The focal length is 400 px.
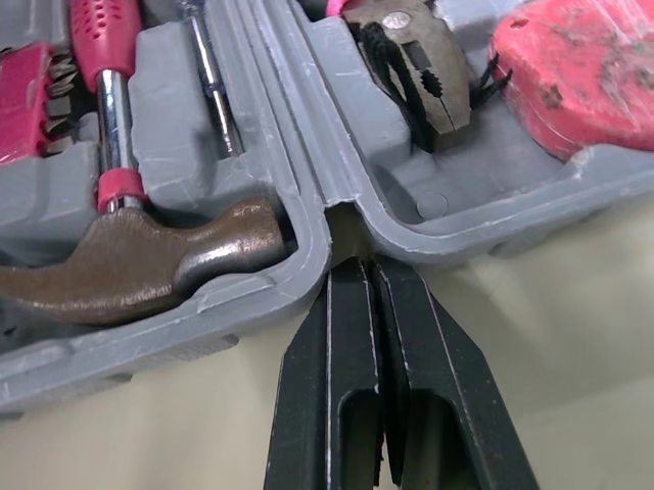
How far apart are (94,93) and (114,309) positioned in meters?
0.075

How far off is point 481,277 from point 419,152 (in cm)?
3.6

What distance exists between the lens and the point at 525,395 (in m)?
0.090

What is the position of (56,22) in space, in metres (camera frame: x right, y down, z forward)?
(-0.091, -0.074, 0.133)

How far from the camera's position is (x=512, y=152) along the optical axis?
0.104m

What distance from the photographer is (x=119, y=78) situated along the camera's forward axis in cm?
12.0

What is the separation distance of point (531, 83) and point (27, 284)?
0.413 feet

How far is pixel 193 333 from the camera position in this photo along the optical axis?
8.2cm

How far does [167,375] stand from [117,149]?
6.1 cm

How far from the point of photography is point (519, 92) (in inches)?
3.99

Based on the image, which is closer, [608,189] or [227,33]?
[608,189]

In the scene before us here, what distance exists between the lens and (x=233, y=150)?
109 millimetres

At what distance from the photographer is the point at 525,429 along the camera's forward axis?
0.087 m

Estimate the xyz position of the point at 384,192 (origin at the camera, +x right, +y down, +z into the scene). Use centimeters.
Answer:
(1.5, -1.3, 10.2)

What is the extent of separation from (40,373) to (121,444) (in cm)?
2.7

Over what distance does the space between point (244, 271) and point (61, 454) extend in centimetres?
6.2

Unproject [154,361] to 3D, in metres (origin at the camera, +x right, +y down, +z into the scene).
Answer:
(-0.038, 0.026, 0.087)

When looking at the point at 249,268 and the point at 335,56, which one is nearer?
the point at 249,268

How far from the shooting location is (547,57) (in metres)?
0.095

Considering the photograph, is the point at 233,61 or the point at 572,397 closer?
the point at 572,397

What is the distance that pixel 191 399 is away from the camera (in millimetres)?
95
